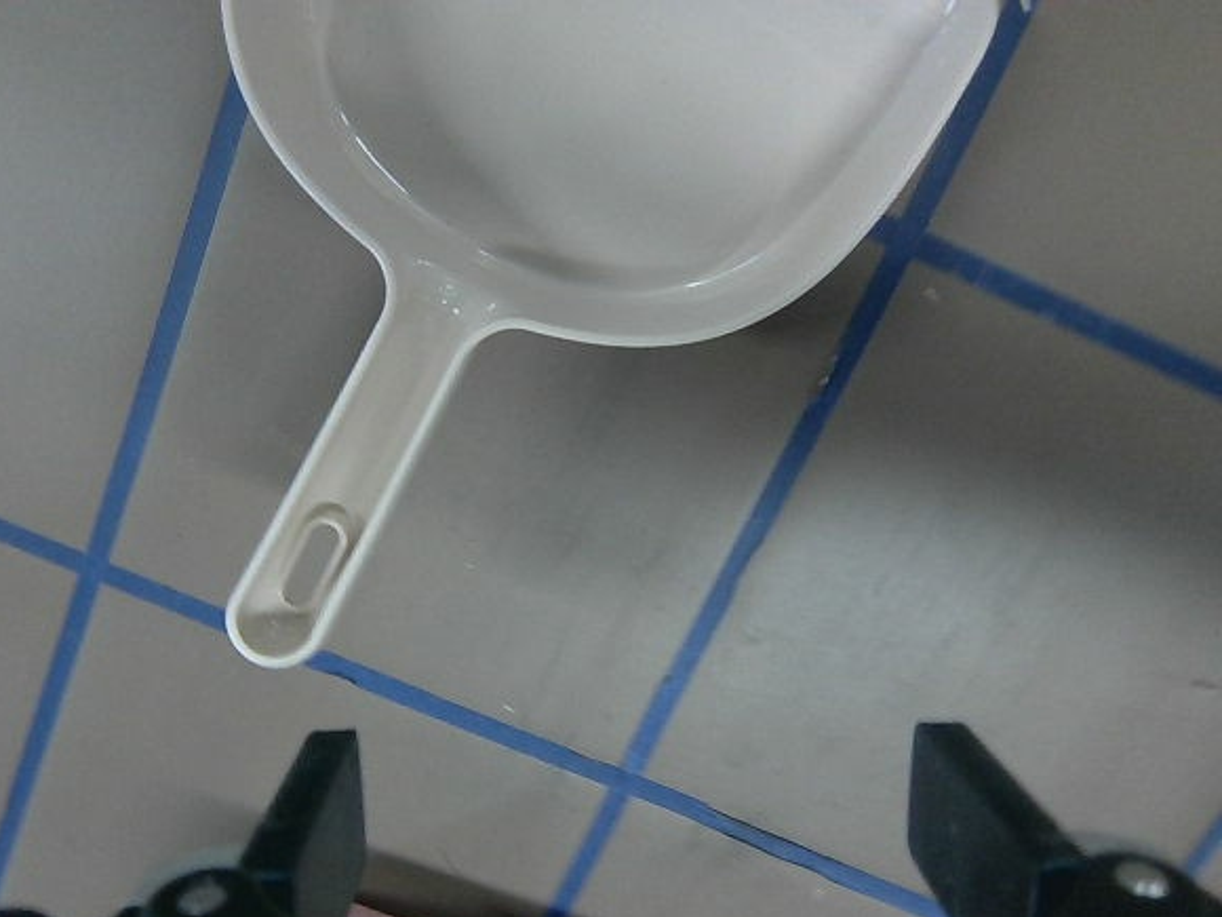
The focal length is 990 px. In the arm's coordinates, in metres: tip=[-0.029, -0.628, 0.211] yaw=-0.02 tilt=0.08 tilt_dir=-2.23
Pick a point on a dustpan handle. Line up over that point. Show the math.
Dustpan handle: pixel (340, 500)
Going straight down, the gripper lands at: (636, 446)
Gap right in the image ≈ -0.091 m
Gap up in the image ≈ 0.000 m
Image right, in the arm's axes = (cos(yaw), sin(yaw)) = (cos(-0.02), sin(-0.02)) = (1.000, -0.020)
Image up, in the arm's axes = (-sin(yaw), cos(yaw)) = (0.020, 1.000)
Move = gap right × image right + gap up × image up = -0.091 × (1.000, -0.020) + 0.000 × (0.020, 1.000) = (-0.091, 0.002) m
Goal = tip + move = (-0.029, -0.628) + (-0.091, 0.002) = (-0.120, -0.626) m
Distance to move = √((-0.091)² + 0.002²) = 0.091 m
Already lined up (within 0.02 m)? 0.091 ≥ 0.02, so no
